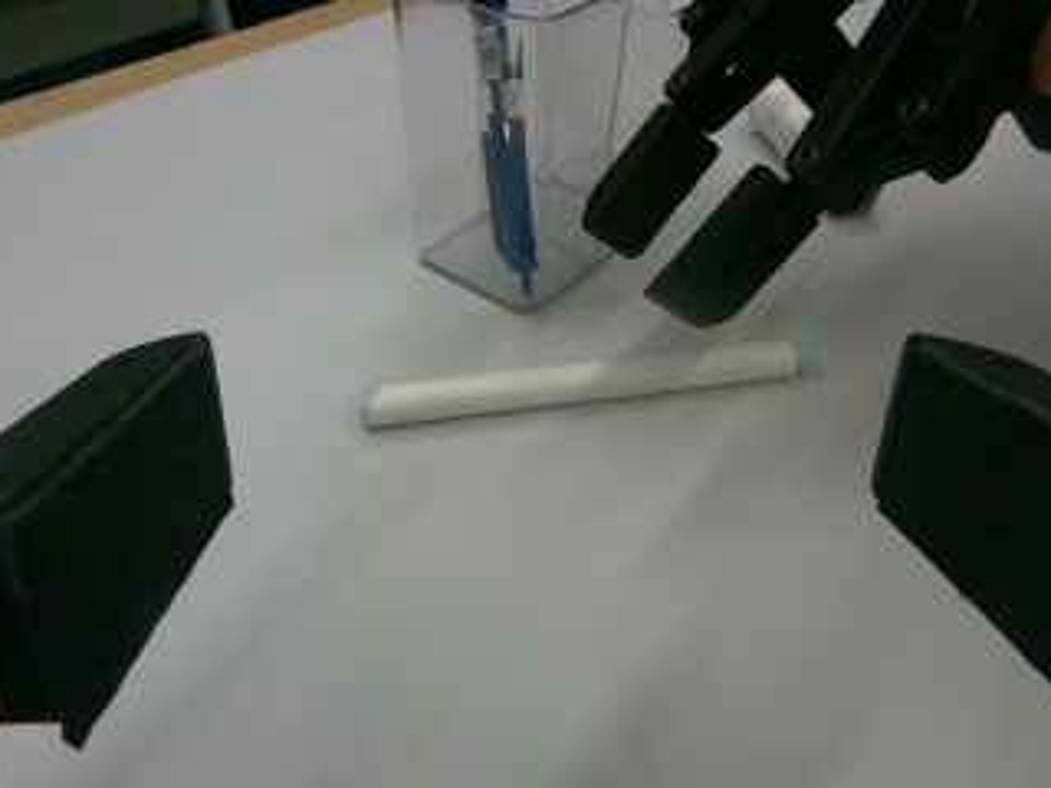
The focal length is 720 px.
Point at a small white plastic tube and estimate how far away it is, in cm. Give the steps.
Pixel: (448, 398)
Endpoints: (361, 409), (814, 353)
Apparent size = √((814 - 361)² + (409 - 353)²) = 456 px
Real size ≈ 14.8 cm
Depth = focal length · real size / apparent size = 720 · 14.8 / 456 = 23.4 cm
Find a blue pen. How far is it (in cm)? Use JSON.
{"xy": [500, 70], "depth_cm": 20.4}
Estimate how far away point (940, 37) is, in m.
0.144
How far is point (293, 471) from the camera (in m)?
0.213
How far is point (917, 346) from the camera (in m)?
0.083
